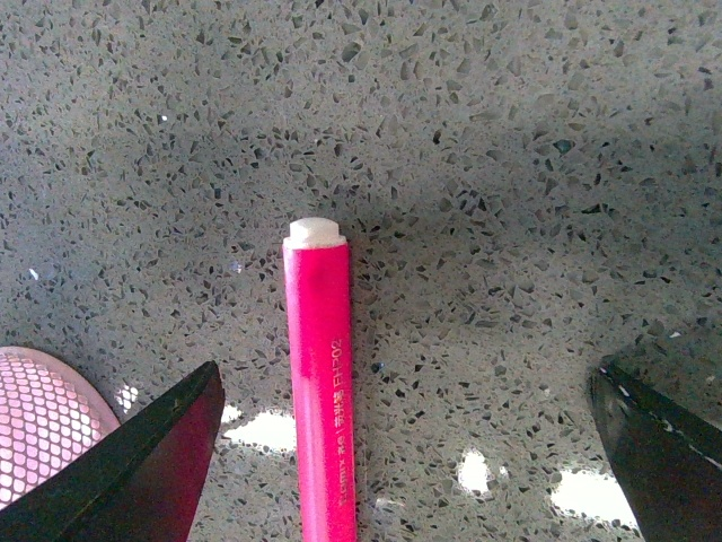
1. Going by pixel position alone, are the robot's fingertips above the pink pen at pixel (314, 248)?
No
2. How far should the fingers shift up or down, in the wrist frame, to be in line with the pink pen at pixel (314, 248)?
Up: 2.4 cm
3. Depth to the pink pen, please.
10.2 cm
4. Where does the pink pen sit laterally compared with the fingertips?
Left: 1.9 cm
